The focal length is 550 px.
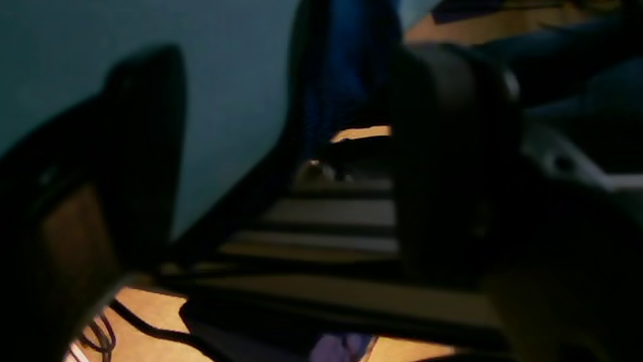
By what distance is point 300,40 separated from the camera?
20.3 cm

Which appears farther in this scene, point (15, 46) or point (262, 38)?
point (262, 38)

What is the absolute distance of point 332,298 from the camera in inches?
12.29

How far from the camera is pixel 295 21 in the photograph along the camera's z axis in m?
0.201

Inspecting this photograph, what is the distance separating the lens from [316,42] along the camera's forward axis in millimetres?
205

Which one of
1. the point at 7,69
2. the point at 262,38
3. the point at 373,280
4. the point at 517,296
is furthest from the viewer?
the point at 373,280

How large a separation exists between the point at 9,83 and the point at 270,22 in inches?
3.67

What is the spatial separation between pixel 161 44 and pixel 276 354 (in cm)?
24.0

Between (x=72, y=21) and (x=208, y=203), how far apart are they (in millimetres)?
65

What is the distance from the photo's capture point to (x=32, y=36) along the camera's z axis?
0.126 m

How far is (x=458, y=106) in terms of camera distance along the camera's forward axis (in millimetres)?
84

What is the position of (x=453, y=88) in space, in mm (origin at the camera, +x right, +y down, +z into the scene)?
(20, -14, 84)

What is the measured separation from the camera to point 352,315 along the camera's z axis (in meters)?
0.312

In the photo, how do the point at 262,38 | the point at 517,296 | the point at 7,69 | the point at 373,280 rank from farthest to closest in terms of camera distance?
the point at 373,280, the point at 262,38, the point at 7,69, the point at 517,296

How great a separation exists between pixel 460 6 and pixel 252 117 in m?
0.964

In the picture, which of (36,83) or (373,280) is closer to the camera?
(36,83)

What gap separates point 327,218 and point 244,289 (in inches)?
2.96

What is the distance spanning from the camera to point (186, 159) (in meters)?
0.161

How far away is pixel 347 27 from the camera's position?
21.0 cm

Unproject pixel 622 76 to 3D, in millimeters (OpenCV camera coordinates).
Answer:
(459, -162, 843)

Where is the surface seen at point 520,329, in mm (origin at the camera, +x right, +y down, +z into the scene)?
(31, 23, 89)

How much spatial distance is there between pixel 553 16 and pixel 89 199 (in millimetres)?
1048

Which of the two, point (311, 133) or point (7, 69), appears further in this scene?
point (311, 133)
